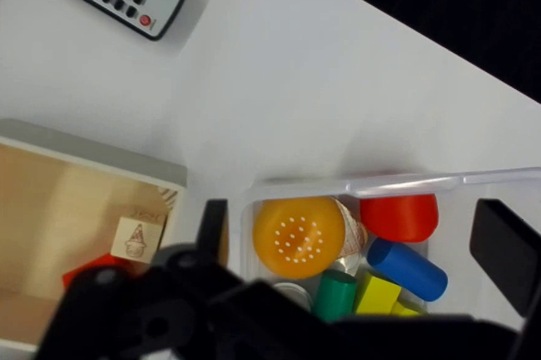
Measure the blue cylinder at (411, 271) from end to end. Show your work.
Actual size ≈ 6.7 cm
Endpoints: (371, 244), (443, 292)
Size in the image = √((443 - 371)² + (292 - 244)²) = 87 px
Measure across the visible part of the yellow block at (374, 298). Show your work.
Actual size ≈ 3.1 cm
Endpoints: (357, 291), (393, 306)
Size in the image = √((393 - 357)² + (306 - 291)²) = 39 px
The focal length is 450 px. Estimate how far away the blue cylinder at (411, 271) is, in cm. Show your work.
Depth = focal length · actual size / size in the image = 450 · 6.7 / 87 = 34.7 cm
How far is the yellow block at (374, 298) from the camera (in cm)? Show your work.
Depth = focal length · actual size / size in the image = 450 · 3.1 / 39 = 35.8 cm
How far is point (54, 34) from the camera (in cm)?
31.6
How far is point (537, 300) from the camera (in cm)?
9.3
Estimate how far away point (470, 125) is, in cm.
37.4
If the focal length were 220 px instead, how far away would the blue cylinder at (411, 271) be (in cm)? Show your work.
Depth = focal length · actual size / size in the image = 220 · 6.7 / 87 = 16.9 cm
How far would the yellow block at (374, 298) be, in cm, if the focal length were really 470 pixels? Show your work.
Depth = focal length · actual size / size in the image = 470 · 3.1 / 39 = 37.4 cm
